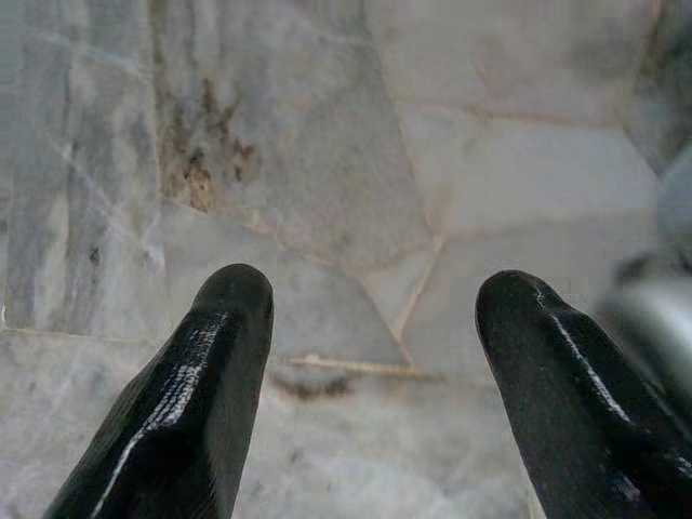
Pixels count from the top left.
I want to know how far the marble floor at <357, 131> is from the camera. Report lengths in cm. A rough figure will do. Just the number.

48

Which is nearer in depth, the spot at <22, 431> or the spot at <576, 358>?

spot at <576, 358>

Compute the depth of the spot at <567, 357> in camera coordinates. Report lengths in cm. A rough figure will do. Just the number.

7

